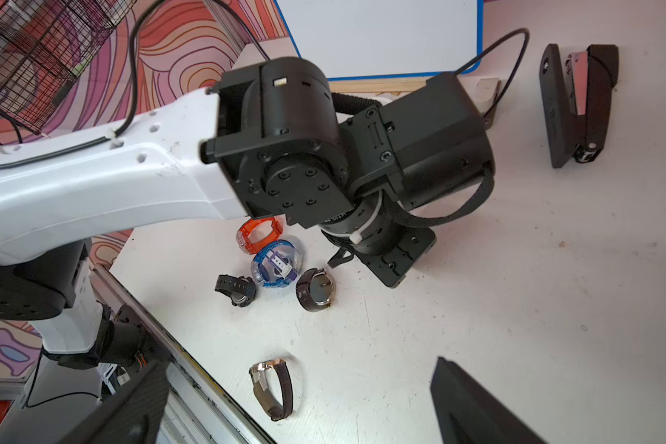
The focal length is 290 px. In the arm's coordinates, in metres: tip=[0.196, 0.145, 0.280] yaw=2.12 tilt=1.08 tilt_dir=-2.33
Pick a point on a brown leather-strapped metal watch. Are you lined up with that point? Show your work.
Brown leather-strapped metal watch: pixel (278, 412)
Spot straight below the gripper: (419, 398)
Offset right in the image ≈ -0.166 m
Offset up in the image ≈ -0.013 m
Image right, in the arm's axes = (cos(yaw), sin(yaw)) = (cos(2.12), sin(2.12)) = (-0.522, 0.853)
Image up, in the arm's axes = (-sin(yaw), cos(yaw)) = (-0.853, -0.522)
Move = offset right · image right + offset up · image up = -0.166 · (-0.522, 0.853) + (-0.013) · (-0.853, -0.522) = (0.098, -0.135) m
Goal = tip + move = (0.196, 0.145) + (0.098, -0.135) = (0.294, 0.010) m
Distance to move = √(0.098² + (-0.135)²) = 0.167 m
Lined up (within 0.02 m)? 0.167 ≥ 0.02, so no
